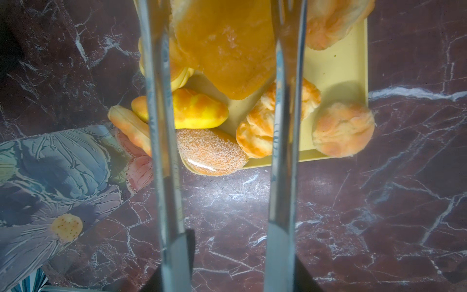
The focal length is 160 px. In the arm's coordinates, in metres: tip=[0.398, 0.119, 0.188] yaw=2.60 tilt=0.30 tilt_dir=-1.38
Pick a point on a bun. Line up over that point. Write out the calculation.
Bun: at (344, 122)
Spot straight below the gripper: (250, 159)
Offset right in the picture: about 0.106 m
Offset up in the picture: about 0.050 m
Picture right, in the arm's axes = (cos(yaw), sin(yaw)) = (cos(2.60), sin(2.60)) = (-0.857, 0.516)
Picture up, in the arm's axes = (-sin(yaw), cos(yaw)) = (-0.516, -0.857)
Move = offset right * picture right + offset up * picture up = 0.106 * (-0.857, 0.516) + 0.050 * (-0.516, -0.857) = (-0.117, 0.012) m
Goal = tip + move = (0.398, 0.119) + (-0.117, 0.012) = (0.281, 0.131) m
Length of the move = sqrt((-0.117)^2 + 0.012^2) = 0.118 m
Lined up already (within 0.02 m)? 0.118 >= 0.02, so no
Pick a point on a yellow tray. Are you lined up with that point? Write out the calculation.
Yellow tray: at (336, 67)
Spot straight below the gripper: (250, 159)
Offset right in the picture: about 0.101 m
Offset up in the picture: about 0.110 m
Picture right, in the arm's axes = (cos(yaw), sin(yaw)) = (cos(2.60), sin(2.60)) = (-0.857, 0.516)
Picture up, in the arm's axes = (-sin(yaw), cos(yaw)) = (-0.516, -0.857)
Move = offset right * picture right + offset up * picture up = 0.101 * (-0.857, 0.516) + 0.110 * (-0.516, -0.857) = (-0.143, -0.042) m
Goal = tip + move = (0.398, 0.119) + (-0.143, -0.042) = (0.255, 0.077) m
Length of the move = sqrt((-0.143)^2 + (-0.042)^2) = 0.149 m
Lined up (within 0.02 m)? 0.149 >= 0.02, so no
